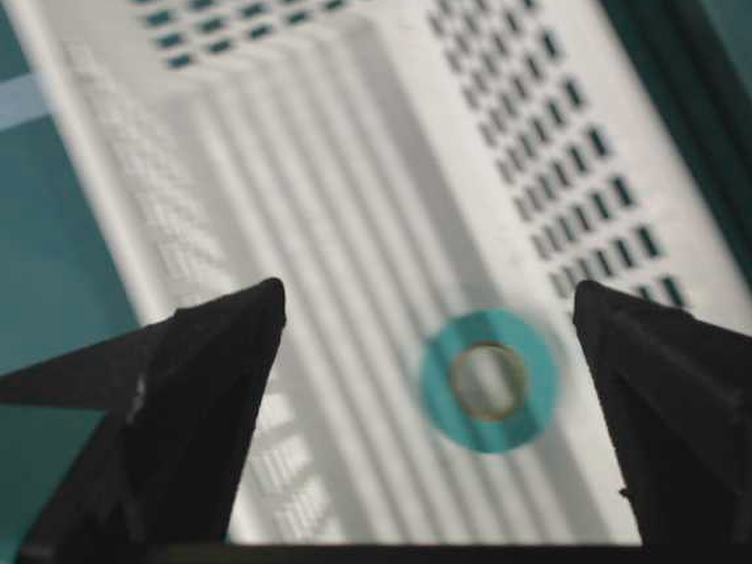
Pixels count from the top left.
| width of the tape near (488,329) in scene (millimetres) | 50 |
